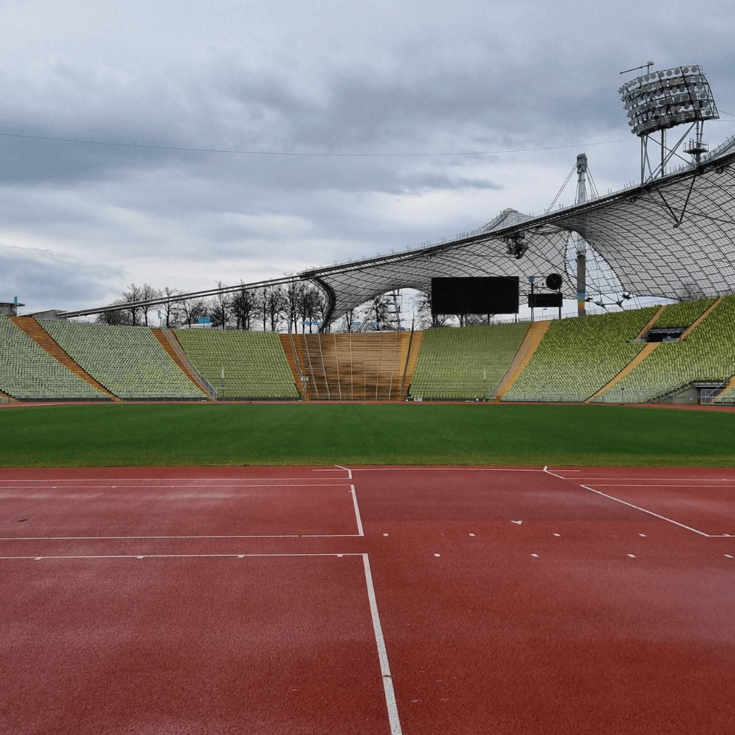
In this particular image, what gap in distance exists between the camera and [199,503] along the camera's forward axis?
11953 mm

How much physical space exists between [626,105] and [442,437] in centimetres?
3822

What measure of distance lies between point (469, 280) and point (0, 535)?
2296 inches

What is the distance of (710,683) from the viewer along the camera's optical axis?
16.5 ft

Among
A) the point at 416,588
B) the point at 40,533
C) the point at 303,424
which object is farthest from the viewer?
the point at 303,424

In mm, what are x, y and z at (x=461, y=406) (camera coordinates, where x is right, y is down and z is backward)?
(7705, 3222, -46250)

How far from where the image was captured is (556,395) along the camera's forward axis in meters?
52.7

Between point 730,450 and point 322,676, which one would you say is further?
point 730,450

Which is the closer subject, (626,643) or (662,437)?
(626,643)

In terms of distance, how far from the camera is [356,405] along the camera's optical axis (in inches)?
1882

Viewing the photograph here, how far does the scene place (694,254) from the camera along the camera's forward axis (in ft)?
179

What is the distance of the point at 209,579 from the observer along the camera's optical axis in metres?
7.58

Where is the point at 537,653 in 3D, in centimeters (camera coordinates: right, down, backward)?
(169, 286, -561)

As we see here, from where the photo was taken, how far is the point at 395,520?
1070 cm

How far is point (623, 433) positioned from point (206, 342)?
49.9 meters

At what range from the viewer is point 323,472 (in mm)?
15805

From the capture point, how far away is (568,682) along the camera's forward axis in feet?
16.7

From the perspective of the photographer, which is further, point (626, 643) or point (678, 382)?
point (678, 382)

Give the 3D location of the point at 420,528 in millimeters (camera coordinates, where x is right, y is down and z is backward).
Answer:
(956, 2917, -10180)

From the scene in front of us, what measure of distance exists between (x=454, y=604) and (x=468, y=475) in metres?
8.91

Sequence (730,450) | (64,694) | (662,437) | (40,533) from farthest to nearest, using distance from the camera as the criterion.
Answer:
(662,437), (730,450), (40,533), (64,694)

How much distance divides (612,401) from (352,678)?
4913 cm

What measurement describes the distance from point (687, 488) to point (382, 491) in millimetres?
7601
